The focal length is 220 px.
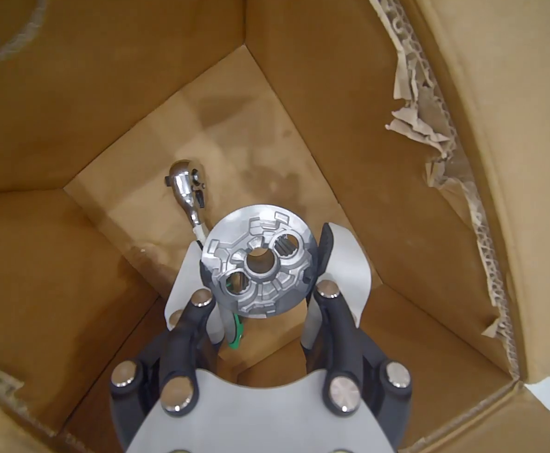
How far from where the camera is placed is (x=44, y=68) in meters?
0.09

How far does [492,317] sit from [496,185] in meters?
0.09

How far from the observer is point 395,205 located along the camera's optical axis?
0.490ft

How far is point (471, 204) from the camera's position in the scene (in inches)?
3.73

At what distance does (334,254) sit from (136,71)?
164 millimetres

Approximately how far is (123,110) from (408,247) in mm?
239

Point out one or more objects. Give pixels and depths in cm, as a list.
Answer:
- chrome ratchet wrench (189, 186): 18.8 cm
- round grey metal disc (288, 227): 11.0 cm

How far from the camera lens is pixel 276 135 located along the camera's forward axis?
21.9cm

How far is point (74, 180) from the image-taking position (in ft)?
0.67

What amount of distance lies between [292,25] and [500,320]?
20.1 centimetres

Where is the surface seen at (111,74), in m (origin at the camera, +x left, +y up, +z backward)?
(0.096, 0.089, -0.124)

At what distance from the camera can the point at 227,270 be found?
0.11 m

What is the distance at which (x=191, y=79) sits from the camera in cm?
19.4

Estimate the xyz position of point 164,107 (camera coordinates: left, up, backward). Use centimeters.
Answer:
(10.1, 10.7, -20.0)

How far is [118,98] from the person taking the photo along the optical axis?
0.15 metres

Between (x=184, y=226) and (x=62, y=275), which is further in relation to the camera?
(x=184, y=226)

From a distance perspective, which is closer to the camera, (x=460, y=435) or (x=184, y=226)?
(x=460, y=435)
